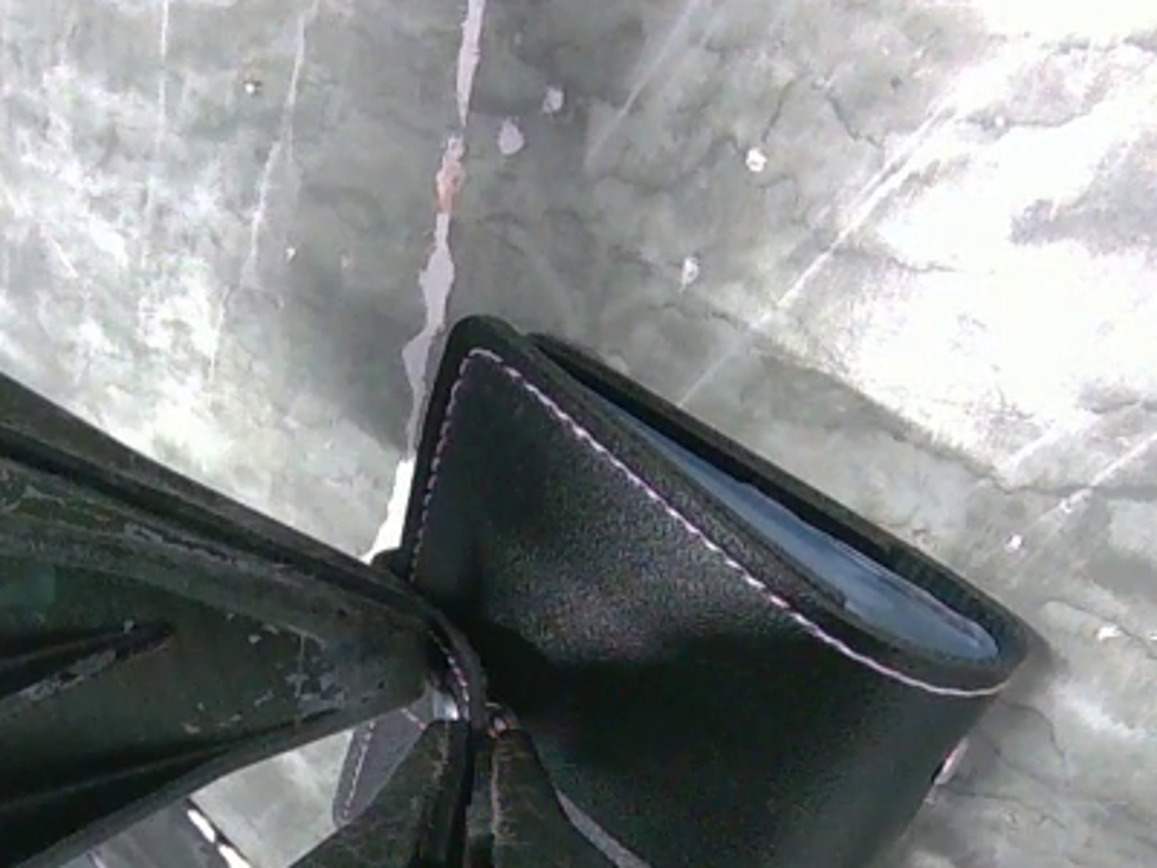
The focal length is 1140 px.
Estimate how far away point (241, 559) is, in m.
0.132
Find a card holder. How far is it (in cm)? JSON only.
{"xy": [744, 678], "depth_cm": 12.1}
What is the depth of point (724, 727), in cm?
12.5
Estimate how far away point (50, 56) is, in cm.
20.8
